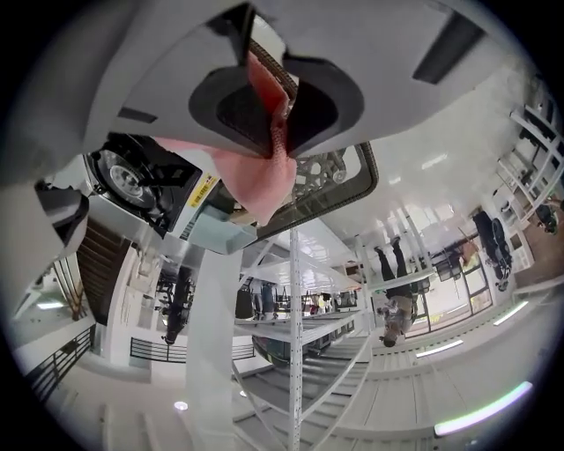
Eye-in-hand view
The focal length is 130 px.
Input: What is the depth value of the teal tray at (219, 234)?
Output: ~41.9 cm
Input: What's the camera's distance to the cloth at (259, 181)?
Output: ~11.6 cm
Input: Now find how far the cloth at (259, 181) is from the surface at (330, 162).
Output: ~15.7 cm
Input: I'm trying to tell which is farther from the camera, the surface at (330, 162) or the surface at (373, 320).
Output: the surface at (373, 320)
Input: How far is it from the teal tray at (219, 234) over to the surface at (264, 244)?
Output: ~103.1 cm
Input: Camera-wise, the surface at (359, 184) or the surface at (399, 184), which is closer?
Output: the surface at (359, 184)
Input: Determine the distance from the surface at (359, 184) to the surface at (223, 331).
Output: ~95.2 cm
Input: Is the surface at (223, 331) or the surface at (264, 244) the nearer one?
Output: the surface at (223, 331)
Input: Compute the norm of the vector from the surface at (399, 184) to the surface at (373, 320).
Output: ~427.1 cm
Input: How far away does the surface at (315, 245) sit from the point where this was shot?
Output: ~162.1 cm
